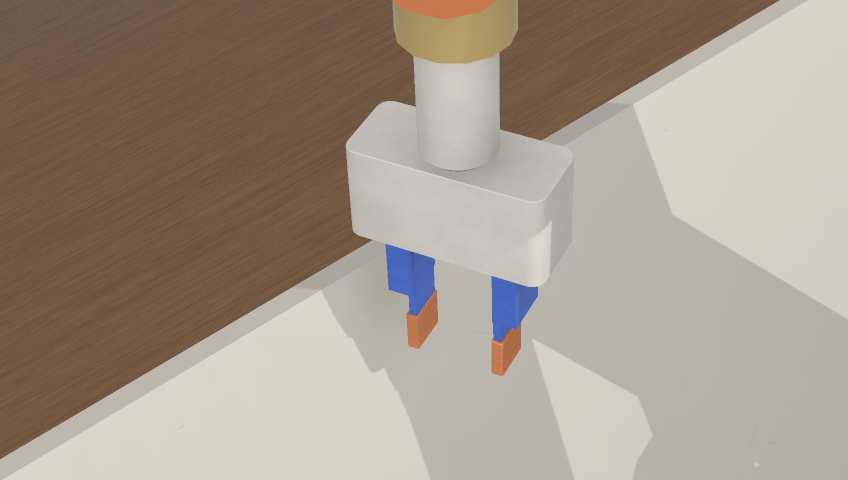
If I'm looking through this camera, how far away is pixel 500,367? Give it in millimeters. Number only.
978
Estimate depth: pixel 370,217. Give it in millimeters. Number only.
933
Depth to pixel 151,401, please. Give it in millimeters. Number only.
938
